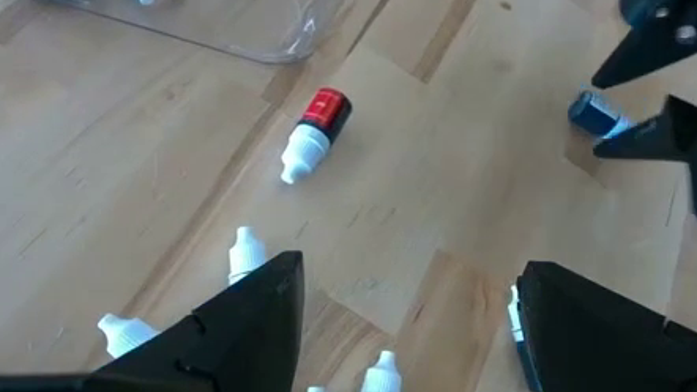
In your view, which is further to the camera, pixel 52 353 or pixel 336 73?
pixel 336 73

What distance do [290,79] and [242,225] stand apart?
0.261 ft

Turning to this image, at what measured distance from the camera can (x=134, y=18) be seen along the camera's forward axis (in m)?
0.241

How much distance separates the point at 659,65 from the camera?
10.92 inches

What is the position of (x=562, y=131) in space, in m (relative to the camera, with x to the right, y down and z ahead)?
(0.126, -0.038, 0.295)

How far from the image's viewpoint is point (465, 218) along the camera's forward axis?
25.5 cm

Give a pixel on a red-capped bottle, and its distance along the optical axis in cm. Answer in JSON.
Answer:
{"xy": [314, 133], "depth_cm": 22.8}

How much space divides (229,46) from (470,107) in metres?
0.132

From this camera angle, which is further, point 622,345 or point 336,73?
point 336,73

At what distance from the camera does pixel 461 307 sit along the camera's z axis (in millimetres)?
237

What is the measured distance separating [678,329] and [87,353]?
0.618ft

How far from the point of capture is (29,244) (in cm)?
19.6

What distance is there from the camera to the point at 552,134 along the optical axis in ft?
0.956

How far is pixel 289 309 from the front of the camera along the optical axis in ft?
0.288

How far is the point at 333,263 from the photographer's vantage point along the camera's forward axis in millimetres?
228

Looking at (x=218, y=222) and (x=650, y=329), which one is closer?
(x=650, y=329)

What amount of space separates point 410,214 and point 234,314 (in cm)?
17.9

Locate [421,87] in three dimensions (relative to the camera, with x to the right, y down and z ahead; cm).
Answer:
(4.0, -5.9, 27.6)
